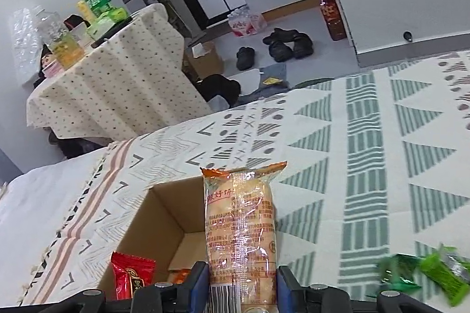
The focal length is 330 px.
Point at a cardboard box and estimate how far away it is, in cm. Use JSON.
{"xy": [210, 63], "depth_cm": 204.3}
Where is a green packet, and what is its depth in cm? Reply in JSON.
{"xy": [451, 272], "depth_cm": 24.6}
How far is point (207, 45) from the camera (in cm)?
213.7
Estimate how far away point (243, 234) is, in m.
0.142
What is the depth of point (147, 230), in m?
0.416
